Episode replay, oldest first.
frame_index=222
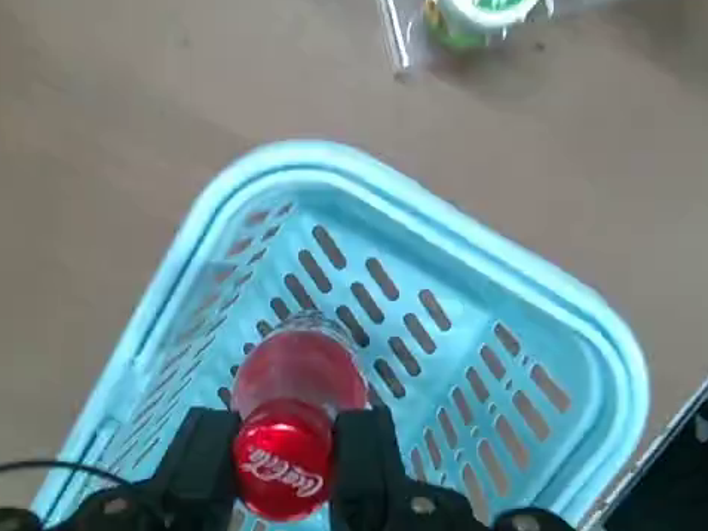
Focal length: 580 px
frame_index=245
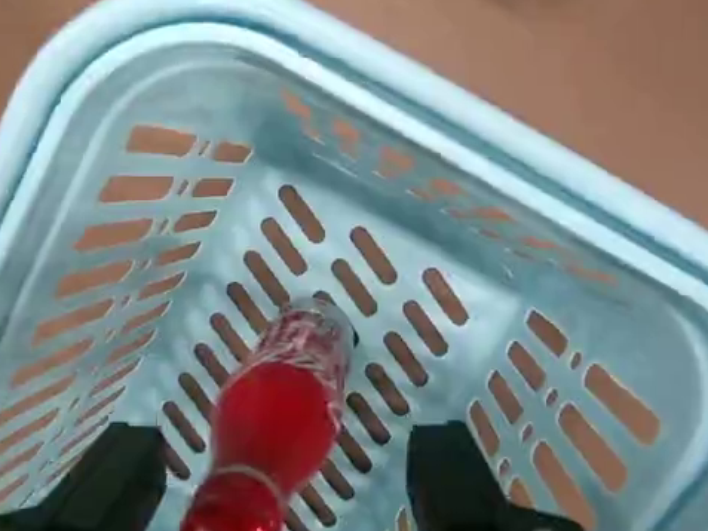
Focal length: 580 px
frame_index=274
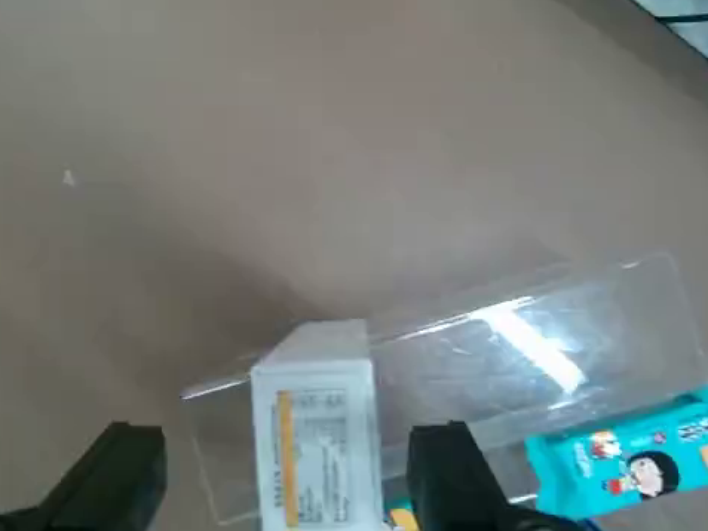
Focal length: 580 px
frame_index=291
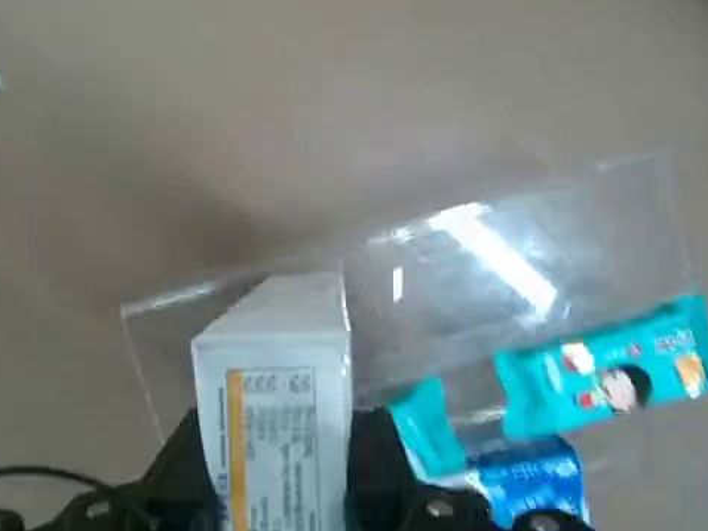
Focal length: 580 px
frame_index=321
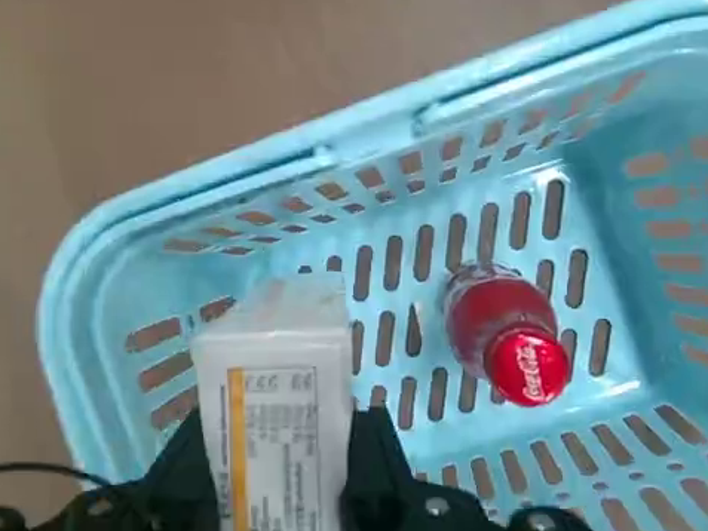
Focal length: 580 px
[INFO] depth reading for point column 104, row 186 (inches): 16
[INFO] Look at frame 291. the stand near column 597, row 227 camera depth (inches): 12
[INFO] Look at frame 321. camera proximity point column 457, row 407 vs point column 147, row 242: point column 147, row 242
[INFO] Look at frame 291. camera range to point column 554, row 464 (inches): 15
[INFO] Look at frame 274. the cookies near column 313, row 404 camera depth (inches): 7
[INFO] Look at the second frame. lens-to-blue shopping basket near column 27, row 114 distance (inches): 6
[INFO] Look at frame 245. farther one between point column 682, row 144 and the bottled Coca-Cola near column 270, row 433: point column 682, row 144
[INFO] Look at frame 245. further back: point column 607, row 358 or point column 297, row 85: point column 607, row 358
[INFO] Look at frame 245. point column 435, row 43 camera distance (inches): 12
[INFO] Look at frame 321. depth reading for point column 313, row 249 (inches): 16
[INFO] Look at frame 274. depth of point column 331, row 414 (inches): 7
